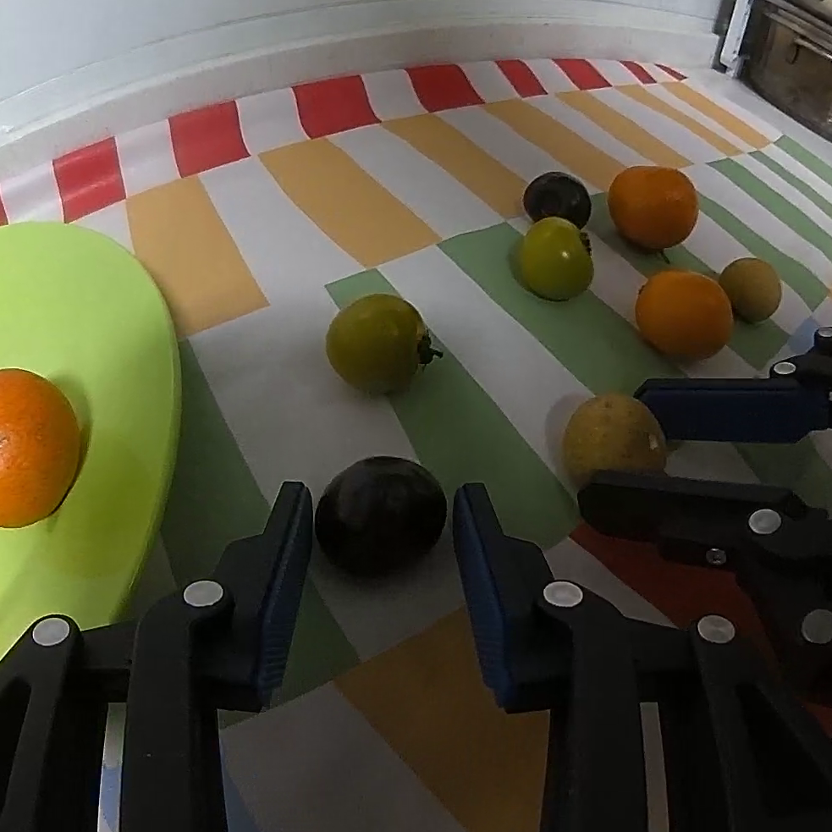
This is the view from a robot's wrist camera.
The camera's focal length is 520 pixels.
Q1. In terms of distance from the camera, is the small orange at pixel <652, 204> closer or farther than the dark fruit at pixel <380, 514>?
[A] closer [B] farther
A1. [B]

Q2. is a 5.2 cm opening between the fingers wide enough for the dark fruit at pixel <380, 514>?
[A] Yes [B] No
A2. [A]

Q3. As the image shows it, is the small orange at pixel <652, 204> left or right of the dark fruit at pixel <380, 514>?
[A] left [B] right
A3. [B]

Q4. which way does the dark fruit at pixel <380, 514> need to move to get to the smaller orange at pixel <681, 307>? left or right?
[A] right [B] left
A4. [A]

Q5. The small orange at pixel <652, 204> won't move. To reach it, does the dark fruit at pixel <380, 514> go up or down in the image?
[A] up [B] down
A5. [A]

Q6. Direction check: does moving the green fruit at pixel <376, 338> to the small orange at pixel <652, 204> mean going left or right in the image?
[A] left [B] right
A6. [B]

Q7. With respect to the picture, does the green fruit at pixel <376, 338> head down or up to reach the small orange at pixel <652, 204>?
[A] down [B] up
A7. [B]

